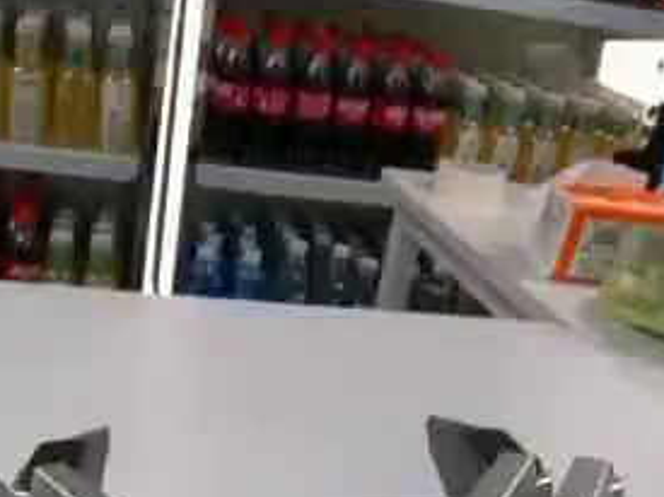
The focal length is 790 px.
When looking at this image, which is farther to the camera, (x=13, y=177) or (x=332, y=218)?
(x=332, y=218)

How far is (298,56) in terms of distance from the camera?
1340 mm

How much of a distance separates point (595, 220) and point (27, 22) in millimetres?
890

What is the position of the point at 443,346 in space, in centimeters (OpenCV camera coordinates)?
(8.4, 7.6, 62.1)

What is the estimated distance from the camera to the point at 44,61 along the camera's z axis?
1224 mm

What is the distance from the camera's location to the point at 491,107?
56.93 inches

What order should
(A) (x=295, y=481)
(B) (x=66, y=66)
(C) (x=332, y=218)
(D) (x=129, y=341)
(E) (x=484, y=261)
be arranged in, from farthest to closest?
(C) (x=332, y=218)
(B) (x=66, y=66)
(E) (x=484, y=261)
(D) (x=129, y=341)
(A) (x=295, y=481)

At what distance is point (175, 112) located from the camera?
1149 millimetres

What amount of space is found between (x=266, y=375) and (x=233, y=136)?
882 millimetres

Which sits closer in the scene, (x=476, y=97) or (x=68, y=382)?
(x=68, y=382)

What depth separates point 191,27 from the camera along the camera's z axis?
1108mm

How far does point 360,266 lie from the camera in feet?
4.746

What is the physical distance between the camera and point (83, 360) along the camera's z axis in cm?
47.7

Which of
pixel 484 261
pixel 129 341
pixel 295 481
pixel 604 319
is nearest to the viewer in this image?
pixel 295 481

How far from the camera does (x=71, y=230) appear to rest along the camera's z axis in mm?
1335

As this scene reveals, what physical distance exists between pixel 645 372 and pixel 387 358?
0.723ft

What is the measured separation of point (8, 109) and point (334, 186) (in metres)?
0.549

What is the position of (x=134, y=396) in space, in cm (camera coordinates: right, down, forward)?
(-11.6, 8.7, 45.0)

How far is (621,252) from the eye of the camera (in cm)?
85.3

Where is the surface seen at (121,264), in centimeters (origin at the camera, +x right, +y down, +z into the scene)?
(-37.1, 2.8, 136.1)

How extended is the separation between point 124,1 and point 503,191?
2.796 feet

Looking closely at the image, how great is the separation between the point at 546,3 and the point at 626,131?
1.024ft
